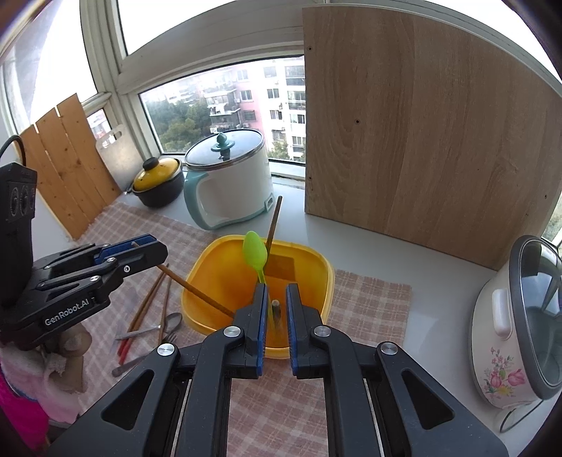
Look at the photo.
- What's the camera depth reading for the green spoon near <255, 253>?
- ~22.3 cm.
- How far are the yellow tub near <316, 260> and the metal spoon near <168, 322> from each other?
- ~27.8 cm.
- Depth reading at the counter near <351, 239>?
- ~39.8 cm.
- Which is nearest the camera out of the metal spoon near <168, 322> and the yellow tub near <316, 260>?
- The yellow tub.
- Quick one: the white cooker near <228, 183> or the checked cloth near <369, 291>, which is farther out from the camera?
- The white cooker.
